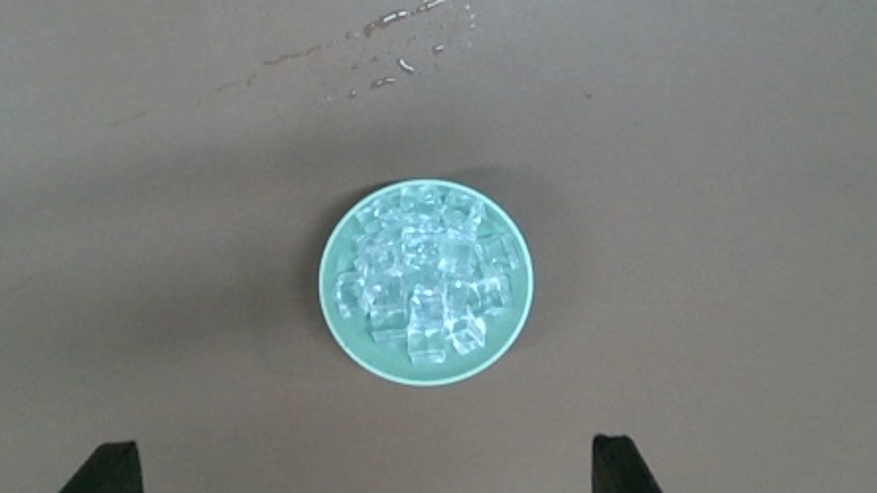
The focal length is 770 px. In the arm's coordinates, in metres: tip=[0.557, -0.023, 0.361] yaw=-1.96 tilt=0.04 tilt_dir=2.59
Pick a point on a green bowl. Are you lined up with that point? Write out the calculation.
Green bowl: pixel (426, 282)
Where the gripper would land: (399, 189)
Error right in the picture: about 0.017 m
Error up in the picture: about -0.063 m
Picture right, in the arm's axes = (cos(yaw), sin(yaw)) = (cos(-1.96), sin(-1.96)) = (-0.379, -0.925)
Picture up, in the arm's axes = (-sin(yaw), cos(yaw)) = (0.925, -0.379)
Move = error right * picture right + error up * picture up = 0.017 * (-0.379, -0.925) + (-0.063) * (0.925, -0.379) = (-0.065, 0.008) m
Goal = tip + move = (0.557, -0.023) + (-0.065, 0.008) = (0.492, -0.015) m
Length of the move = sqrt((-0.065)^2 + 0.008^2) = 0.065 m
Lined up (within 0.02 m)? 0.065 >= 0.02, so no
